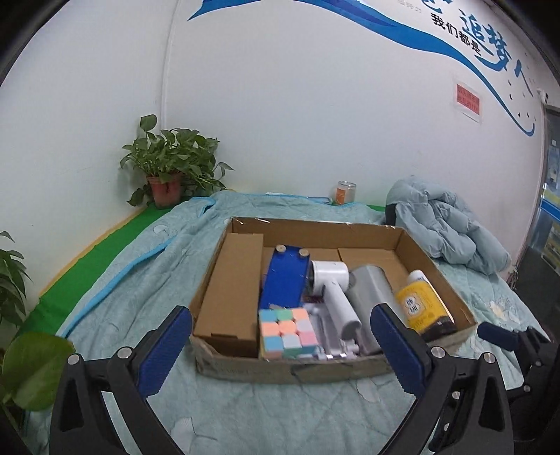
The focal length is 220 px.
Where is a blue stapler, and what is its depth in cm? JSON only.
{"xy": [285, 280], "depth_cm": 31.5}
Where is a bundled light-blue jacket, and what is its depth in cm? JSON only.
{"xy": [445, 227], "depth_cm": 50.9}
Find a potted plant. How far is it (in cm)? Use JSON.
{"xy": [168, 168], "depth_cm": 65.4}
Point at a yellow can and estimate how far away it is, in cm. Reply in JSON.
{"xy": [420, 308], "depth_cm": 25.7}
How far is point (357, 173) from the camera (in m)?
0.948
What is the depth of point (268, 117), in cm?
83.0
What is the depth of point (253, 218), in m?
0.510
